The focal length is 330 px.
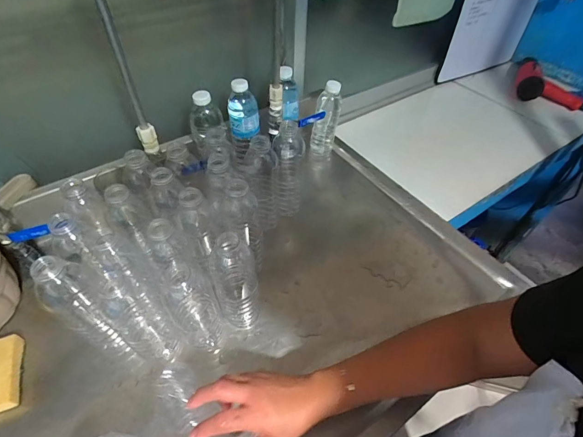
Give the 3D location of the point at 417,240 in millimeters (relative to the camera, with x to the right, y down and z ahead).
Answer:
(248, 44, 651)

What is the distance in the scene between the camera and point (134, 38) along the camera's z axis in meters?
0.68

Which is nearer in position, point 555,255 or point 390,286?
point 390,286

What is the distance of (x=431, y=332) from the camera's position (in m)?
0.40

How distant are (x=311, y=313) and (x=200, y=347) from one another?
18.3 centimetres

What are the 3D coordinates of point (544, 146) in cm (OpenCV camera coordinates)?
(82.1, -23.4, 107.2)

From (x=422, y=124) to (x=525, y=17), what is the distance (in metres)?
0.50

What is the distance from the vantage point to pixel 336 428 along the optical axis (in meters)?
0.44

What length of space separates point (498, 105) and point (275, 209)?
3.192 ft

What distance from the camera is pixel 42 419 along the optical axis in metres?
0.45

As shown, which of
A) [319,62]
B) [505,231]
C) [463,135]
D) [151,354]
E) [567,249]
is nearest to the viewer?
[151,354]

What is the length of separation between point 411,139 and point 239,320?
869 millimetres

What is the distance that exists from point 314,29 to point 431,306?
27.61 inches

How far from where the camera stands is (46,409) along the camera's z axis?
0.46m

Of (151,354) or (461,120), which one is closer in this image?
(151,354)

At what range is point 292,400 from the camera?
1.260 feet

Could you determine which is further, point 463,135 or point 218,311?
point 463,135

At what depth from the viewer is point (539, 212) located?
1.39m

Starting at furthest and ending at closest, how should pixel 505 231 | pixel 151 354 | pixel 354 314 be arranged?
pixel 505 231, pixel 354 314, pixel 151 354

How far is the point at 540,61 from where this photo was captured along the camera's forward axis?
1.15 m

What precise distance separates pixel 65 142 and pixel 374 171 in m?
0.65

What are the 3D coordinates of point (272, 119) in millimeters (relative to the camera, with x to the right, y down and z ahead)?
(-39, -200, 665)

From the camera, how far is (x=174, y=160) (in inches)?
20.00
